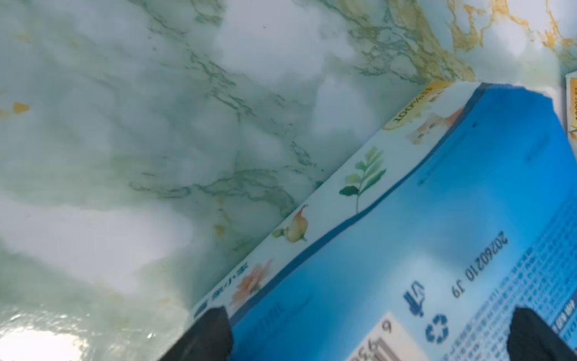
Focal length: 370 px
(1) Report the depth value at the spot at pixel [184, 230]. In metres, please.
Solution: 0.146 m
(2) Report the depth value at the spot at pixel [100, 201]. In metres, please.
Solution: 0.135 m
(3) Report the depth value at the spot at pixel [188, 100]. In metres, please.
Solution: 0.134 m
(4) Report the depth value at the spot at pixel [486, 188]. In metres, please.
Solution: 0.106 m
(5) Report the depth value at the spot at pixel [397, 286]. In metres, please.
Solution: 0.101 m
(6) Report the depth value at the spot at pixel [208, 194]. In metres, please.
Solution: 0.144 m
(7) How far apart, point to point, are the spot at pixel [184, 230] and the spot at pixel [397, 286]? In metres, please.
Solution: 0.079 m
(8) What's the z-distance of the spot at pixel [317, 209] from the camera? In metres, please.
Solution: 0.143 m
